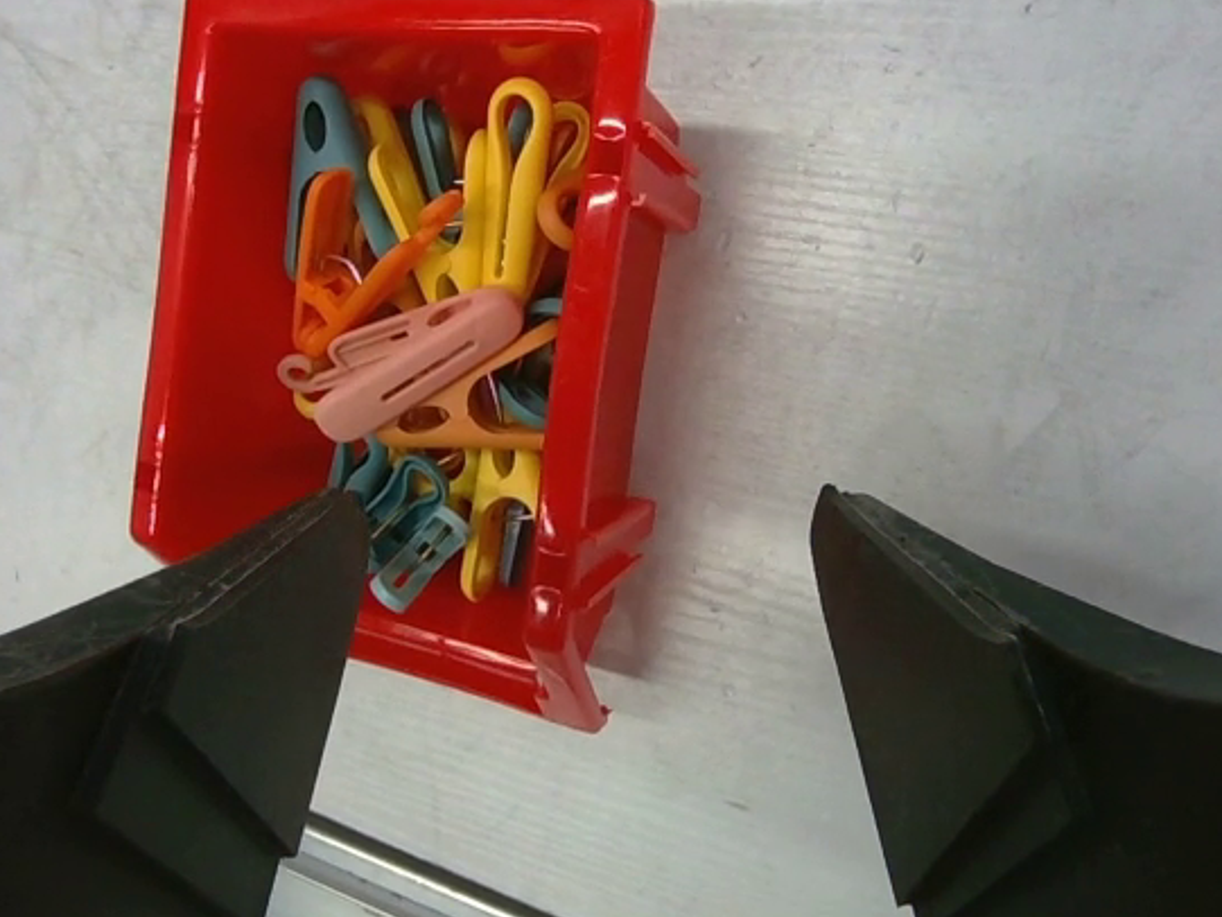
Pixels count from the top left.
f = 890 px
In a selfie-style mirrored version of this photo, is the red bin @ (229, 455) on the left side? No
If the image centre were the origin and the x-axis pointed right, would the clip @ (405, 355)'s x value be positive or negative? Negative
